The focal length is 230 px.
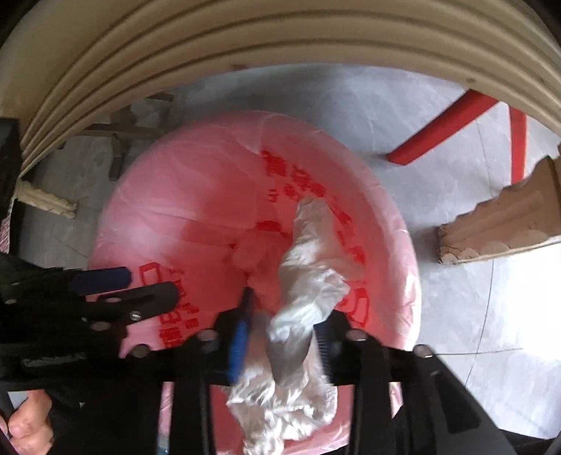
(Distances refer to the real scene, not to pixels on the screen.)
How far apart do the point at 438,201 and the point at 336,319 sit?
374 mm

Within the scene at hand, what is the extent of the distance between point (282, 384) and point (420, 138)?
1.233 ft

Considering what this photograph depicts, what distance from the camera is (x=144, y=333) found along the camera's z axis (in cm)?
17.9

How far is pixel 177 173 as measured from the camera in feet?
0.597

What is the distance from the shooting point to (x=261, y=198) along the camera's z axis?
231 millimetres

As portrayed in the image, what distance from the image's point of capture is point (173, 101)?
0.560m

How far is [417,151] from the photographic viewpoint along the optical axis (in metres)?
0.317

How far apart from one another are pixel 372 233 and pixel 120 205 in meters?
0.202

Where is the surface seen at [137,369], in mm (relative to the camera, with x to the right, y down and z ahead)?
(-50, 49, 54)

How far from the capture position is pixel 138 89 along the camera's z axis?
0.177 ft

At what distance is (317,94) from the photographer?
0.453 m

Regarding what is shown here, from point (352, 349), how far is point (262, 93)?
56.8 centimetres

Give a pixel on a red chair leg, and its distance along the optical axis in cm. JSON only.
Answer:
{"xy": [440, 125], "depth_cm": 24.3}

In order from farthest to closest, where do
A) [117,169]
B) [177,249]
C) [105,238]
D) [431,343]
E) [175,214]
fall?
1. [117,169]
2. [431,343]
3. [177,249]
4. [175,214]
5. [105,238]

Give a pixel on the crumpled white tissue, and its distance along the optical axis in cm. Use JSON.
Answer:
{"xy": [305, 282], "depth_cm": 9.7}

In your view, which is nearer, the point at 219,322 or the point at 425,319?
the point at 219,322

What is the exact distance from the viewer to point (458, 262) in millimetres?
274

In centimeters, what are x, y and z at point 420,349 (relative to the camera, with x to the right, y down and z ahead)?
(5.4, 4.7, 6.5)

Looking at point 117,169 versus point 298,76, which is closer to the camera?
point 298,76
